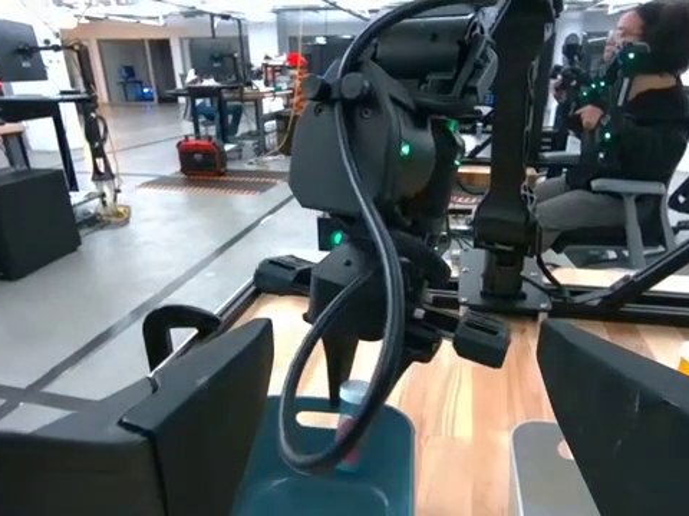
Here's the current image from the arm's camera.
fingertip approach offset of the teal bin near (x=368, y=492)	19.5 cm.
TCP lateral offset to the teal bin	1.5 cm left.
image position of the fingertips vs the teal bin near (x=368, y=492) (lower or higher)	Higher.
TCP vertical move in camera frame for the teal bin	Down.
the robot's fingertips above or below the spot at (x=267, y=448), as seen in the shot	Above.
